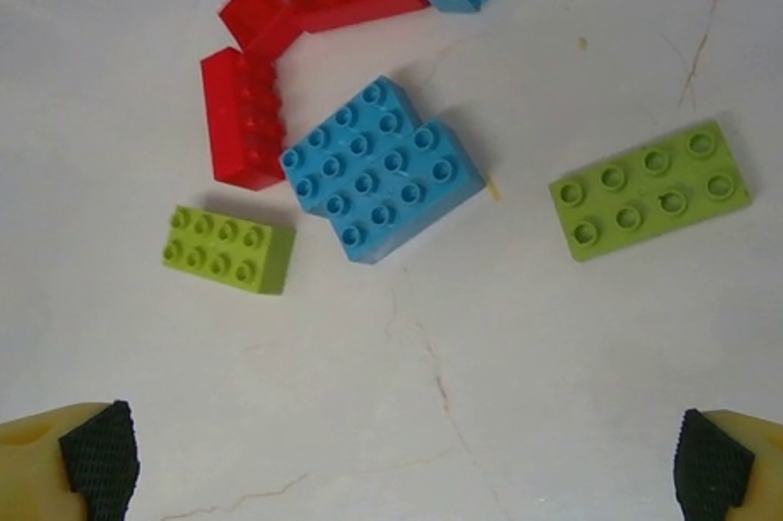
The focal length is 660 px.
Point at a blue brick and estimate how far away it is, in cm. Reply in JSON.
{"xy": [376, 169], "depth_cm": 27.8}
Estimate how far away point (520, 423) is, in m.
0.25
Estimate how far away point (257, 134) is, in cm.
30.9
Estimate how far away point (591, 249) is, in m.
0.24
